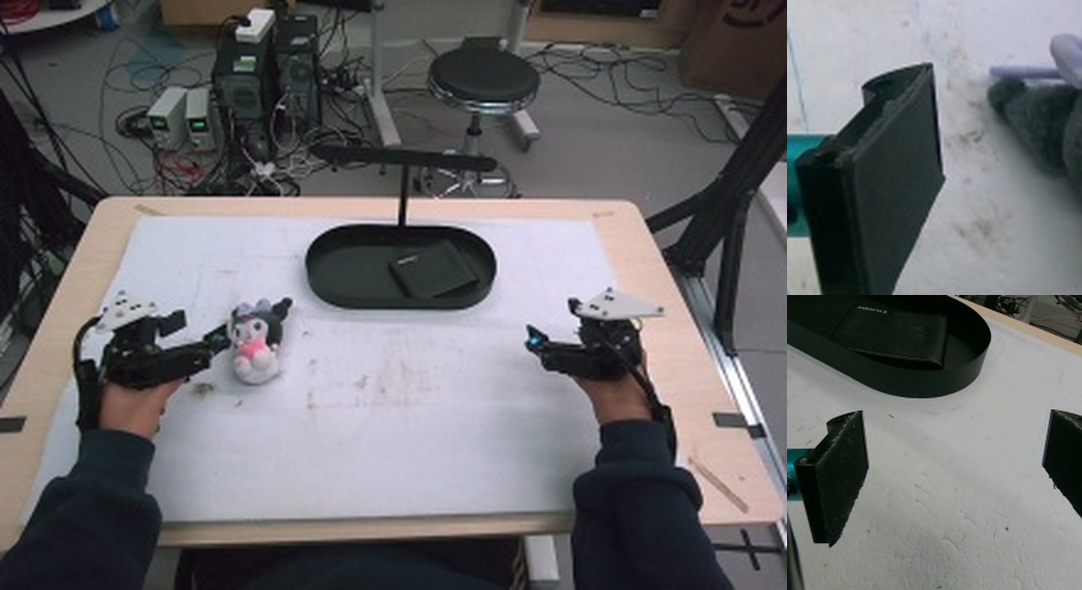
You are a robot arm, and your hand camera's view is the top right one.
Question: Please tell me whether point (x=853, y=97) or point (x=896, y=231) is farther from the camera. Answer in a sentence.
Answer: Between point (x=853, y=97) and point (x=896, y=231), the object deeper in the scene is point (x=853, y=97).

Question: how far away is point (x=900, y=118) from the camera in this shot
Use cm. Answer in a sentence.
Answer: The camera depth at point (x=900, y=118) is 8.9 centimetres.

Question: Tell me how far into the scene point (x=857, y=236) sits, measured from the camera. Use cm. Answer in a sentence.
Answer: Point (x=857, y=236) appears at a camera distance of 7.8 centimetres.

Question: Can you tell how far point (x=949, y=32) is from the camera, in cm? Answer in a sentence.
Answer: The camera is separated from point (x=949, y=32) by 23.7 centimetres.

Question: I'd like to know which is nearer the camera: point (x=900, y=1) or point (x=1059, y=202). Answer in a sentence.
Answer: The nearer to the camera, of point (x=900, y=1) and point (x=1059, y=202), is point (x=1059, y=202).

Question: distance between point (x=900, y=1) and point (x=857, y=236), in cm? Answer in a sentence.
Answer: The segment joining point (x=900, y=1) and point (x=857, y=236) has a length of 19.1 centimetres.

